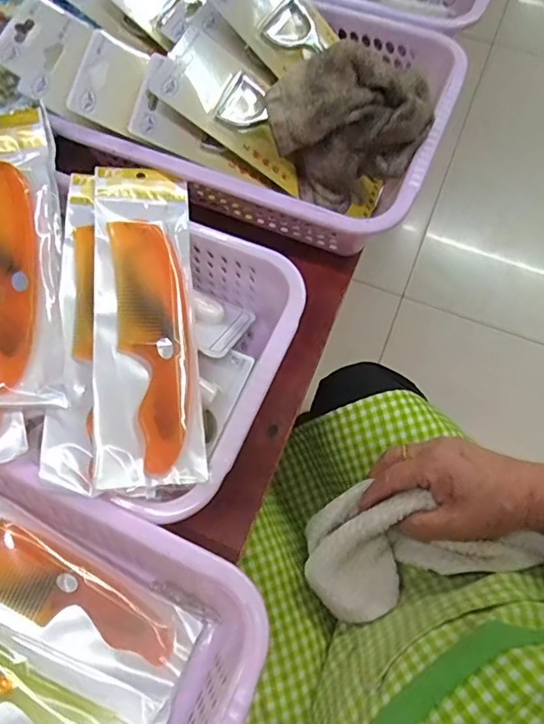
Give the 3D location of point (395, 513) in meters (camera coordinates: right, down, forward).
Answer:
(0.093, 0.114, 0.387)

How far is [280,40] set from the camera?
490 millimetres

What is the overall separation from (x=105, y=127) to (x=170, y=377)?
9.39 inches

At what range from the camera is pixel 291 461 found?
53.8 cm

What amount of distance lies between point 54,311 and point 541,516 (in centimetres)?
36.9

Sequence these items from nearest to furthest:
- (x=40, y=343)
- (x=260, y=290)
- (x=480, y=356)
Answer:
1. (x=40, y=343)
2. (x=260, y=290)
3. (x=480, y=356)

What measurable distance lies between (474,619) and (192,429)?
8.79 inches

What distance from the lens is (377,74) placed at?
0.40 meters

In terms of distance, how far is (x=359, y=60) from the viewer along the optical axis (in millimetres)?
405

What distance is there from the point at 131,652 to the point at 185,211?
13.07 inches

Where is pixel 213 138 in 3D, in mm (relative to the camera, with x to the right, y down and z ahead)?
(-51, -195, 450)

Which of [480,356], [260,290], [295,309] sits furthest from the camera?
[480,356]

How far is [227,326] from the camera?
0.43m

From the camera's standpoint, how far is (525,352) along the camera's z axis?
1.01m

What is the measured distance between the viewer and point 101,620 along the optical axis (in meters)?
0.36

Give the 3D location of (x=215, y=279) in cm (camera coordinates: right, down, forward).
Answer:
(-4.9, -7.1, 44.8)

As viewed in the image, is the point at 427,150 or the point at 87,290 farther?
the point at 427,150

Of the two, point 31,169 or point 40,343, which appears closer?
point 40,343

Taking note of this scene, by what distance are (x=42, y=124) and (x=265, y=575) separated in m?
0.41

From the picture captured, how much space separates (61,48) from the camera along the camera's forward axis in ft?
1.49

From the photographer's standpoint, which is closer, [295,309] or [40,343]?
[40,343]

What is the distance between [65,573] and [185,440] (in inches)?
5.50

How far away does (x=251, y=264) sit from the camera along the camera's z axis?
41.9cm
